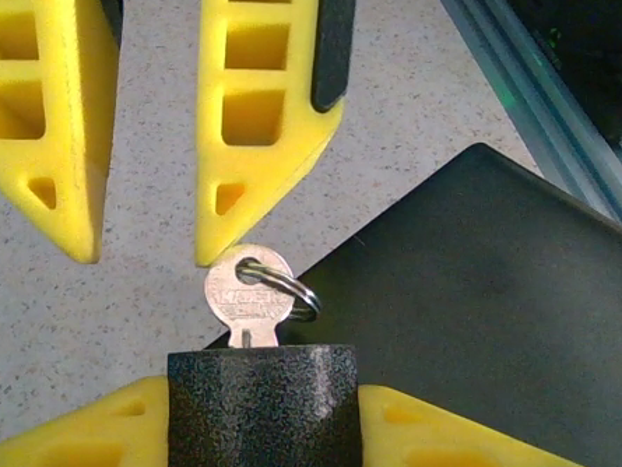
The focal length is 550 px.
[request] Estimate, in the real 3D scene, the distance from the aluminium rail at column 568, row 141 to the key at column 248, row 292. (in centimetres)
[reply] 36.7 cm
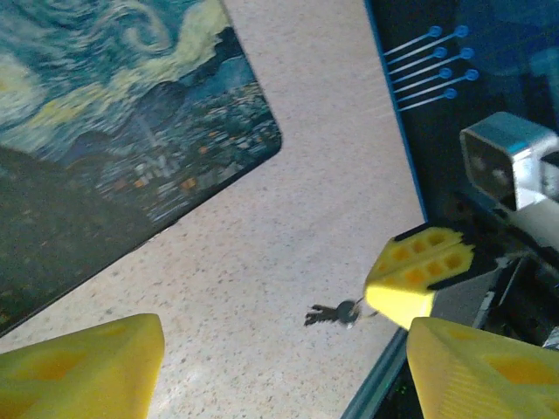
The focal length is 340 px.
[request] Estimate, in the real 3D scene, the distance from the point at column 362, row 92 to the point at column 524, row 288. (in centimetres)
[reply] 43.4 cm
